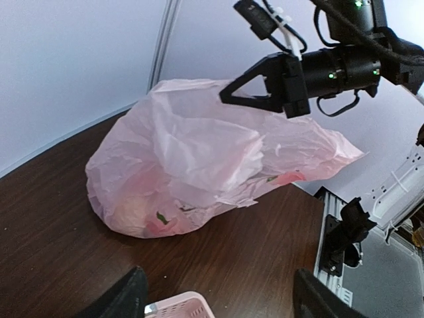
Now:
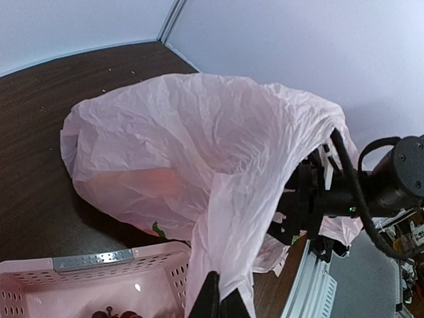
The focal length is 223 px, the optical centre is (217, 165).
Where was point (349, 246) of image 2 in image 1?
[362, 254]
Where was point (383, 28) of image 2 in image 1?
hidden
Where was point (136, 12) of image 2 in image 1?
[121, 81]
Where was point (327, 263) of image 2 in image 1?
[339, 277]
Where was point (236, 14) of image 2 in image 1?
[212, 62]
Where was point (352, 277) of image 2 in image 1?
[369, 284]
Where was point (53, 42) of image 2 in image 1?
[54, 127]
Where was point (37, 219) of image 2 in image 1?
[77, 288]
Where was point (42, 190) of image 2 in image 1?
[76, 264]
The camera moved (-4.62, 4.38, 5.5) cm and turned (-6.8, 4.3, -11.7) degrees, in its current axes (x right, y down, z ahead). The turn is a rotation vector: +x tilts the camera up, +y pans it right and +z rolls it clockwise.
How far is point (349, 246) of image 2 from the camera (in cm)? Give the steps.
Same point in image 1: (362, 254)
Lens distortion: too large to triangulate
Depth by eye ~ 51.3 cm
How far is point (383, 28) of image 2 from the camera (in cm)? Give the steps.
Same point in image 1: hidden, so can't triangulate
Depth by eye ~ 38.5 cm
